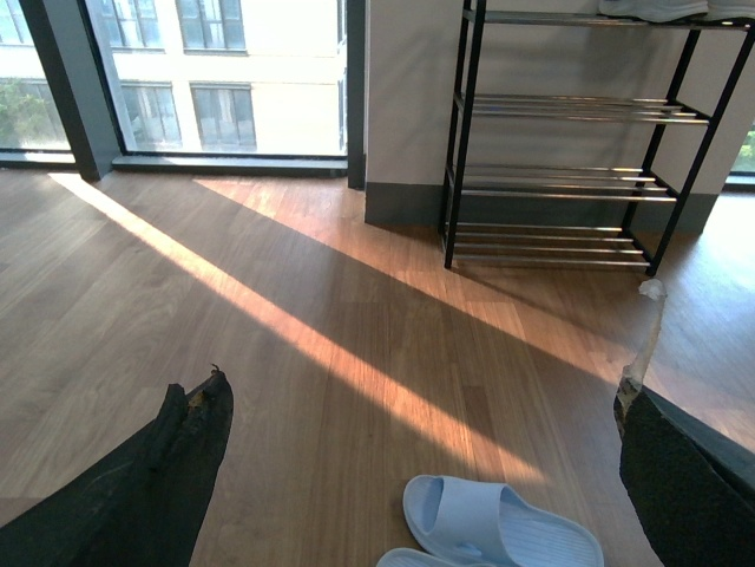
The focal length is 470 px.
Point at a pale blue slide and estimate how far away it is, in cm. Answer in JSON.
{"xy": [467, 522], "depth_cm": 55.2}
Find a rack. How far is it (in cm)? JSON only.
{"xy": [625, 188], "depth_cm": 117.3}
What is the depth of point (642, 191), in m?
1.165
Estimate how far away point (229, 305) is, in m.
0.969
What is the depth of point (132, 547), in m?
0.067
